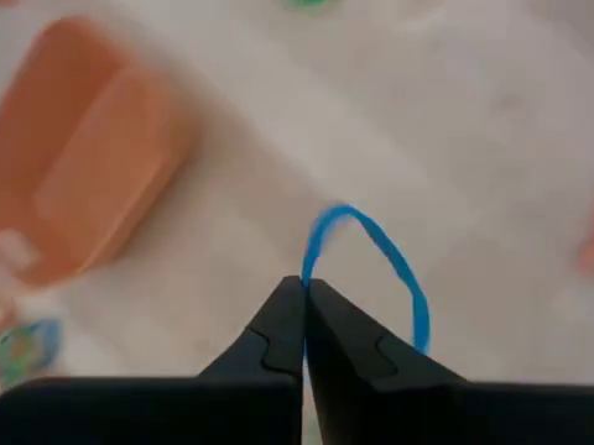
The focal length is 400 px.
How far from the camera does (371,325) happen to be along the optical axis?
78 mm

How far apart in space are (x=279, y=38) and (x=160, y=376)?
0.786ft

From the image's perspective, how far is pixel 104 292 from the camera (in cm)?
28.8

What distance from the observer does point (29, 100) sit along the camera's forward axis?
24.0cm

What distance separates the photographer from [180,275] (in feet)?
0.889

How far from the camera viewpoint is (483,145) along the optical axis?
221 mm

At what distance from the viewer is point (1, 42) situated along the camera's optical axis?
1.019 feet

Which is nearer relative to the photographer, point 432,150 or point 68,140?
point 432,150

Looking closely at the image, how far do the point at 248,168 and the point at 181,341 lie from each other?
127 mm

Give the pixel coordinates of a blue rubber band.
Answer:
(369, 267)

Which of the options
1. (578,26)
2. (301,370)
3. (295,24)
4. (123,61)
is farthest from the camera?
(123,61)

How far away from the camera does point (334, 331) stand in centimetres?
7.7

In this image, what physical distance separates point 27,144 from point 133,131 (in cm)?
6.9

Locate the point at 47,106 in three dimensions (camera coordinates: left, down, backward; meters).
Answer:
(0.163, -0.076, -0.252)

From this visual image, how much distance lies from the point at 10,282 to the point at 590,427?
0.381 metres

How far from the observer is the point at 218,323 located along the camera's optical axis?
10.40 inches

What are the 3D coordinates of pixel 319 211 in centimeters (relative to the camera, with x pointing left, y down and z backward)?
(-1.3, -0.6, -24.5)

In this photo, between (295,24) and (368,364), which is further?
(295,24)
